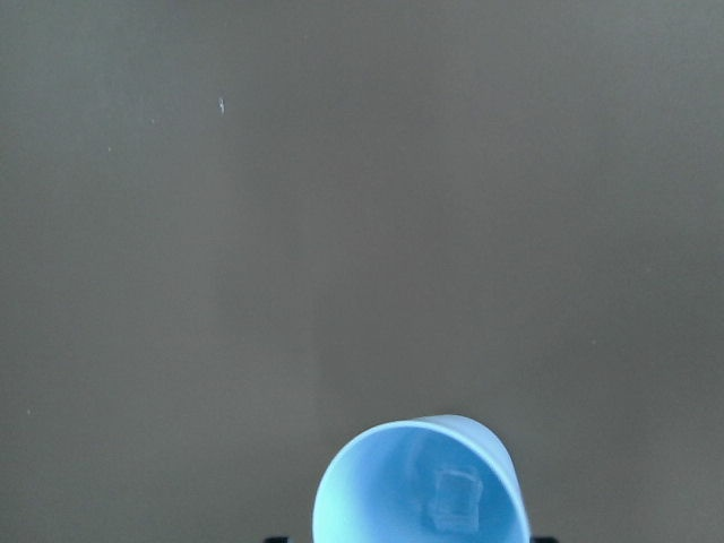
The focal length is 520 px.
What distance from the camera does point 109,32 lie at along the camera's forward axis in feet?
1.17

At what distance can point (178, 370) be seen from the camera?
313mm

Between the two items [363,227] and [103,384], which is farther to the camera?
[103,384]

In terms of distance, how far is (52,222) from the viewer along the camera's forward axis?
357 mm

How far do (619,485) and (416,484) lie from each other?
3.55 inches

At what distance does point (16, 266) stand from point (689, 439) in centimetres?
41.4

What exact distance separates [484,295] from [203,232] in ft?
0.56

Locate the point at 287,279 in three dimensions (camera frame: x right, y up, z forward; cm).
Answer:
(-4.3, -0.6, 29.5)

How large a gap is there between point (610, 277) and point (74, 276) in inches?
12.71

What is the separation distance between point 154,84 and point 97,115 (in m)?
0.05

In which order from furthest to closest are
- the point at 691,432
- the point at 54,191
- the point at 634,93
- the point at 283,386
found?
the point at 54,191 > the point at 283,386 > the point at 634,93 > the point at 691,432

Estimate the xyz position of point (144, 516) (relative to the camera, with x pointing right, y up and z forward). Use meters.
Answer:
(-0.130, -0.147, 0.310)

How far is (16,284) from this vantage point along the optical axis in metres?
0.36

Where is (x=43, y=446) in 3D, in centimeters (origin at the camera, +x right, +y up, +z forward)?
(-20.9, -11.5, 34.0)

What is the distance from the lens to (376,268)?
0.28 m

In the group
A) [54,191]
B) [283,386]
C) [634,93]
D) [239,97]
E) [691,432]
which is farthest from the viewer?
[54,191]

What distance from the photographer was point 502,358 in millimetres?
253

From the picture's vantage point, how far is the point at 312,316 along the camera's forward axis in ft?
0.94

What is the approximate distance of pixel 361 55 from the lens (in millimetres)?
294

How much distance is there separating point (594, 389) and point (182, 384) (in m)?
0.23

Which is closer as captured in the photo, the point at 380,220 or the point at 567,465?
the point at 567,465

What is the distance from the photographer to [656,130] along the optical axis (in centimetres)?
24.1

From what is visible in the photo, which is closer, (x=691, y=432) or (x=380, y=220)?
(x=691, y=432)
